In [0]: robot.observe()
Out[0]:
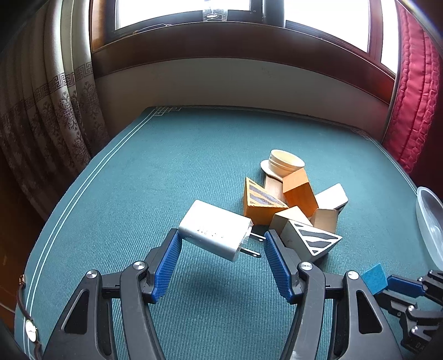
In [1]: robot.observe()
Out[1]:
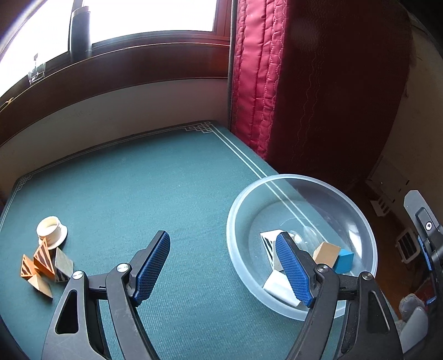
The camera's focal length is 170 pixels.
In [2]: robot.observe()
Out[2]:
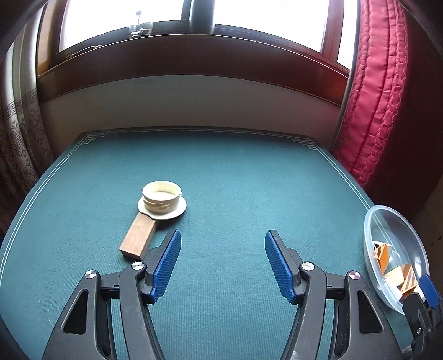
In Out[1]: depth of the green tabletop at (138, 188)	0.277 m.
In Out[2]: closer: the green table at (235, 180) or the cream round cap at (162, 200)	The cream round cap.
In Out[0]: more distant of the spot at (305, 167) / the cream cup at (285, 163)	The spot at (305, 167).
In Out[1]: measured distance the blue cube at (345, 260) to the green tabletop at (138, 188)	0.345 m.
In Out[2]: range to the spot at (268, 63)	0.344 m.
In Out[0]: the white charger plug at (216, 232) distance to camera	0.106 m.
